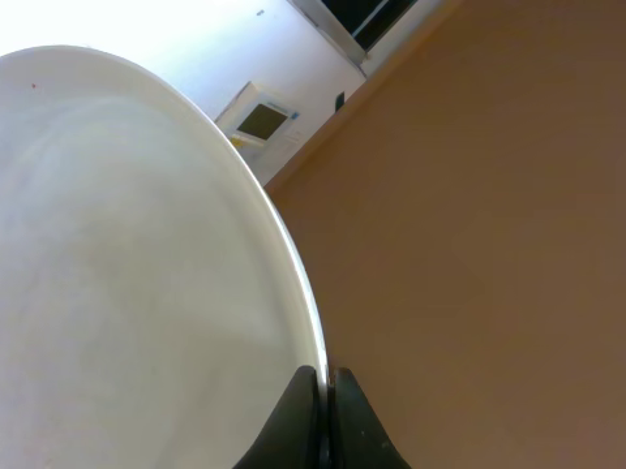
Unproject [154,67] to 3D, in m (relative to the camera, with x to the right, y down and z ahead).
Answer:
(-0.175, -0.186, 0.470)

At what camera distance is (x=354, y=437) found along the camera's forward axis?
0.063 meters

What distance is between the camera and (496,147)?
66.6 cm

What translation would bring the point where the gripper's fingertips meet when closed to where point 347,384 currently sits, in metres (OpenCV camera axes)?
(0.005, -0.005, -0.013)

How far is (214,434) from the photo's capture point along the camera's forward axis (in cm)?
12.4

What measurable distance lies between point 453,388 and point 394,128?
0.455 metres

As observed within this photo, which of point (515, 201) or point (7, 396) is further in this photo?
point (515, 201)

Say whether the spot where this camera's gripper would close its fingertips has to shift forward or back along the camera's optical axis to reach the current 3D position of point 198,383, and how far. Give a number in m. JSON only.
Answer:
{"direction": "forward", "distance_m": 0.027}

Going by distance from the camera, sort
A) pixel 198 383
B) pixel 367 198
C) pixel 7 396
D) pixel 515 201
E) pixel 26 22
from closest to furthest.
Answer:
pixel 198 383, pixel 7 396, pixel 26 22, pixel 515 201, pixel 367 198

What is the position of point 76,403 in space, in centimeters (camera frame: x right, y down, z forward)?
(-8.3, 5.9, 15.0)

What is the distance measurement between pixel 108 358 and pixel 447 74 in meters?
0.709

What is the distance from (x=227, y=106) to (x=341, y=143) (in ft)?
0.881

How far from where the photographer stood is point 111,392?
5.57 inches

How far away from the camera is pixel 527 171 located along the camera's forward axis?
643 millimetres

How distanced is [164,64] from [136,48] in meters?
0.040

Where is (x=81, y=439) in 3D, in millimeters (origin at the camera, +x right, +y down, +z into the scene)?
(-82, 73, 150)

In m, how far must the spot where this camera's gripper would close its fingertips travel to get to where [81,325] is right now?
0.091

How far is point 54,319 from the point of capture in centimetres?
14.6

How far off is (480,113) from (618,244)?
0.280m

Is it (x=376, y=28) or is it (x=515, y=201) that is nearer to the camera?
(x=515, y=201)

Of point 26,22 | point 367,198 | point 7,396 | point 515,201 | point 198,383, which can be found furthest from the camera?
point 367,198

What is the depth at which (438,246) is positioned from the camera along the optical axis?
707 millimetres

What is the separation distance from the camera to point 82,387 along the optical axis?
0.482 ft

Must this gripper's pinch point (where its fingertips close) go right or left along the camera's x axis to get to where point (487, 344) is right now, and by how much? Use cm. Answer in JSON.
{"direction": "right", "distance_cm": 27.6}

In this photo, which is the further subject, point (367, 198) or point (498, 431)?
point (367, 198)

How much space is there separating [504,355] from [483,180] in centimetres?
27.8

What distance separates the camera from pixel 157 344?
12.7 cm
